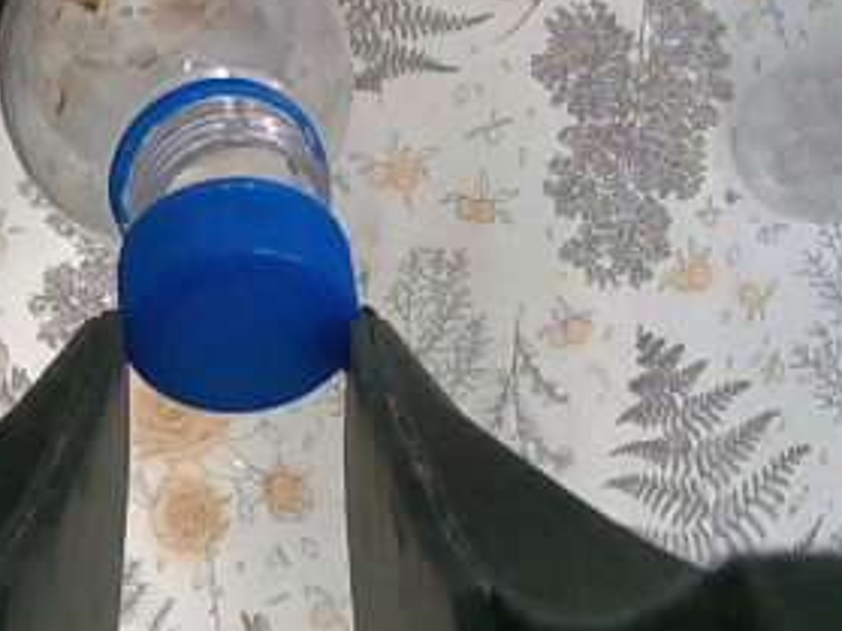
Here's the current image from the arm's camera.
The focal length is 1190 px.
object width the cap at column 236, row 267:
3 cm
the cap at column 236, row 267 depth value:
14 cm
